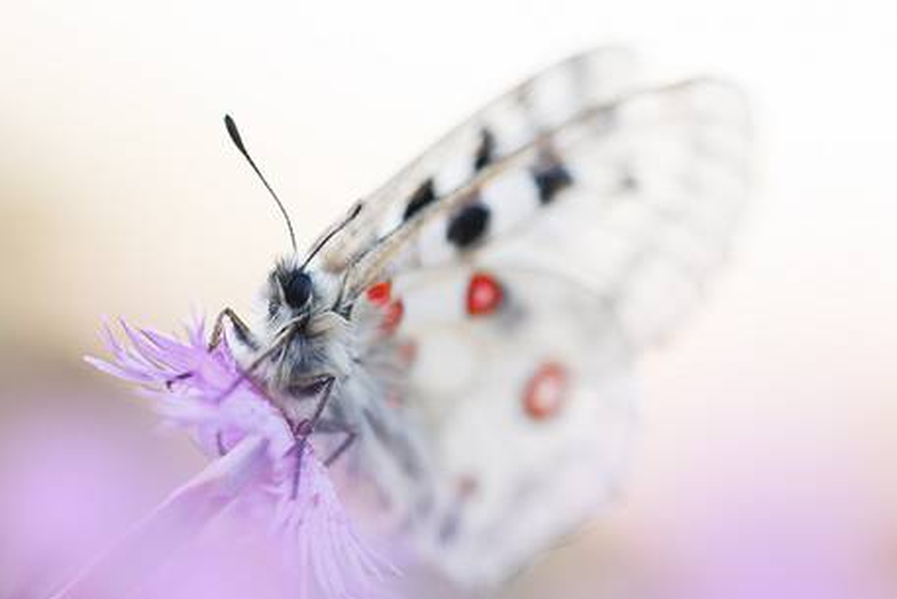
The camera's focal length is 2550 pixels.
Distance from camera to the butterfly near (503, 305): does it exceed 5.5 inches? Yes.
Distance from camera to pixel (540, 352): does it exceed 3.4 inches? Yes.
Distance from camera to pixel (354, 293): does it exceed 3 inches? Yes.
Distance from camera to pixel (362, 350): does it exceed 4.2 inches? Yes.
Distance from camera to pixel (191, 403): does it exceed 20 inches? No.
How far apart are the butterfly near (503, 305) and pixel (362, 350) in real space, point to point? 1.2 centimeters.
